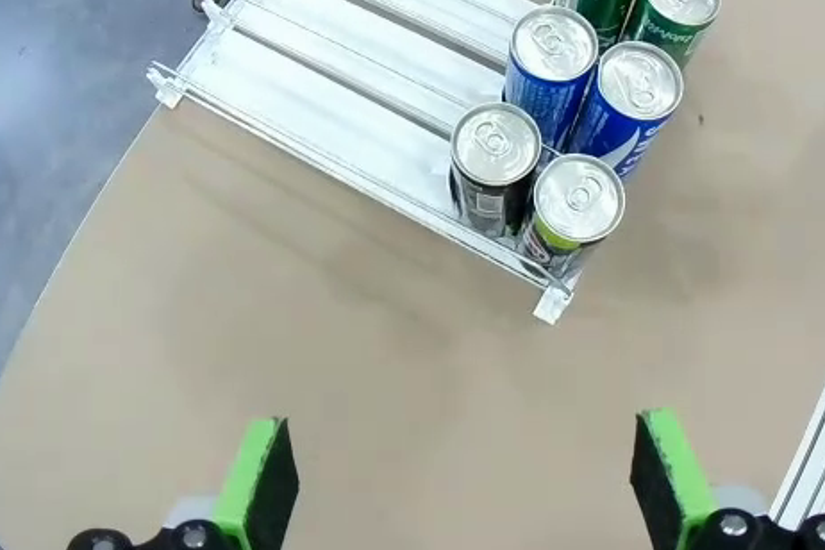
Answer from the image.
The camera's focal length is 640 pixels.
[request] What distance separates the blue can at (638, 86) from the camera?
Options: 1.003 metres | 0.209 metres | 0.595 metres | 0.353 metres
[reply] 0.353 metres
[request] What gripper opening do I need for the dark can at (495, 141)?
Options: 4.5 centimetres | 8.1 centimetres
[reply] 4.5 centimetres
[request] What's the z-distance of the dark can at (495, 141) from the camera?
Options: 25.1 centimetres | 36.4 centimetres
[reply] 36.4 centimetres
